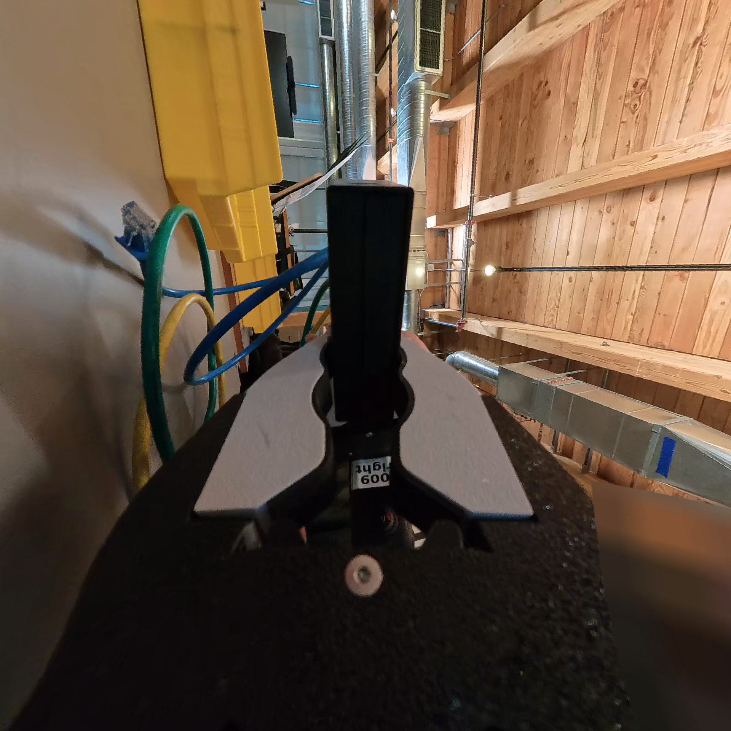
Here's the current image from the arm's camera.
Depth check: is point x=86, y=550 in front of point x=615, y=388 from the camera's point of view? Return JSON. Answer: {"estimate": true}
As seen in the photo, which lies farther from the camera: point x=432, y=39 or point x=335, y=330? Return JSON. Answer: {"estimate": "point x=432, y=39"}
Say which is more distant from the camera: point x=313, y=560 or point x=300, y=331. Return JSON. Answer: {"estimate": "point x=300, y=331"}
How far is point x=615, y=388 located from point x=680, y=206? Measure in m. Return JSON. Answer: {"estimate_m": 1.33}
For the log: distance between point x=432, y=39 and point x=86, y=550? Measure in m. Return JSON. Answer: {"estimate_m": 4.58}
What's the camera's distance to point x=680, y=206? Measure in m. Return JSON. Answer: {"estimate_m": 2.01}
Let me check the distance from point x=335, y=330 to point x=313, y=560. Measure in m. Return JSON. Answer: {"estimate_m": 0.07}
